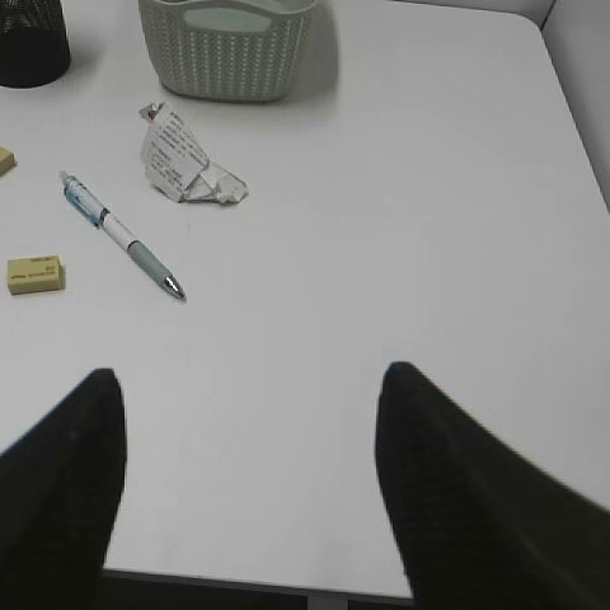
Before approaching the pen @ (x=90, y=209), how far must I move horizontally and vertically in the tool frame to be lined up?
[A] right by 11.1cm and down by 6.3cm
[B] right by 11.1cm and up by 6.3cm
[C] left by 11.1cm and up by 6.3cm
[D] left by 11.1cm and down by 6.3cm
[D] left by 11.1cm and down by 6.3cm
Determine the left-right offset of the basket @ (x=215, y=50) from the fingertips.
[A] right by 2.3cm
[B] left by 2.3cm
[B] left by 2.3cm
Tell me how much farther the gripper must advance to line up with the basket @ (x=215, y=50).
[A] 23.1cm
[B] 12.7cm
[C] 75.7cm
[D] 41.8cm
[D] 41.8cm
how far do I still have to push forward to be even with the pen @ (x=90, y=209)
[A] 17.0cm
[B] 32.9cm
[B] 32.9cm
